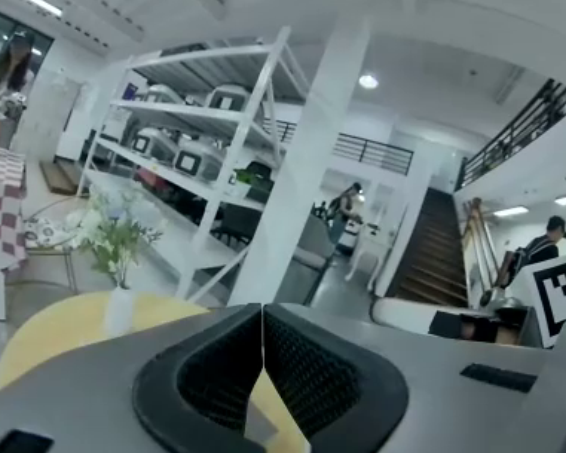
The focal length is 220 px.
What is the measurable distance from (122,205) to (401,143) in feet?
24.663

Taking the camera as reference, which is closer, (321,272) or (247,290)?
(247,290)

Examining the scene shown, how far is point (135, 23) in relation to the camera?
219.5 cm

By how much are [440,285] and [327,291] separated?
6.524 ft

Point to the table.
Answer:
(58, 328)

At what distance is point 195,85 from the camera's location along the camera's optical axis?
71.36 inches

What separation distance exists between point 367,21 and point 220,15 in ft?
5.388

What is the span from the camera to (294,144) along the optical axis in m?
1.394

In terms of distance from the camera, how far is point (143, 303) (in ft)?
1.828

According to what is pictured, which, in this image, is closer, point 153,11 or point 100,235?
point 100,235

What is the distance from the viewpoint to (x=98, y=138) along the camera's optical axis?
1814 millimetres

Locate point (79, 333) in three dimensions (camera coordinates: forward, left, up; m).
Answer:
(0.351, 0.417, -0.244)

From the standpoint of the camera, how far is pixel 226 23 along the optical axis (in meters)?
1.860

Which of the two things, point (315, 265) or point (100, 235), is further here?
point (315, 265)

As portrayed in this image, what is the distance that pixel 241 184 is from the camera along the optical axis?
53.59 inches

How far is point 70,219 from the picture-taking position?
0.338 metres

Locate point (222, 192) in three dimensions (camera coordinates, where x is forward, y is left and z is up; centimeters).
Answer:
(105.5, 29.6, 16.4)

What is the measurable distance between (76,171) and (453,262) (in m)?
7.252
